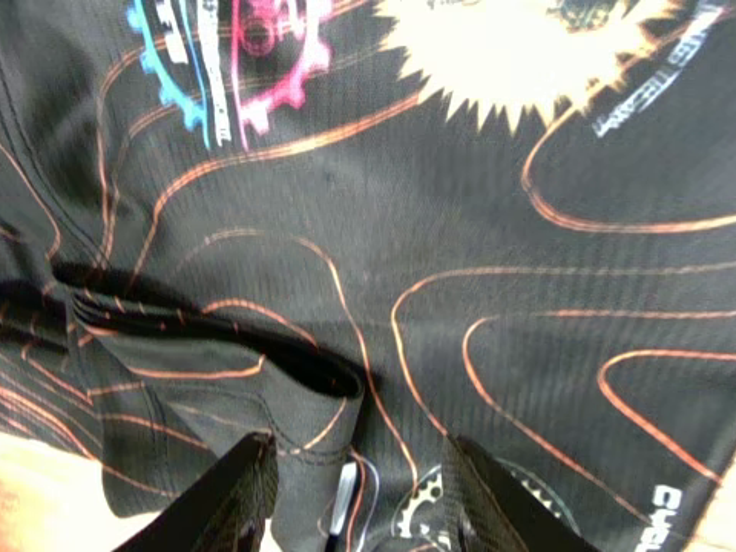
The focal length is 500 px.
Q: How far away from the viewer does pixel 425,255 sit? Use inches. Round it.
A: Roughly 5 in from the viewpoint.
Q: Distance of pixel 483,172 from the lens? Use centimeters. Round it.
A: It's roughly 11 cm from the lens.
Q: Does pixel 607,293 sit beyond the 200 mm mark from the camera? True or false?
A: false
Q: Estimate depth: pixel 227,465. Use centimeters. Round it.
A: Roughly 8 cm from the viewpoint.
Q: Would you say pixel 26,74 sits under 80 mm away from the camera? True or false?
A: false
